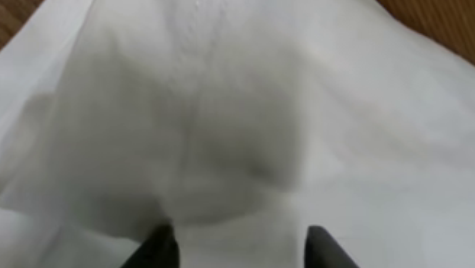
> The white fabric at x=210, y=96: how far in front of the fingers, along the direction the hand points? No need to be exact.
1 in.
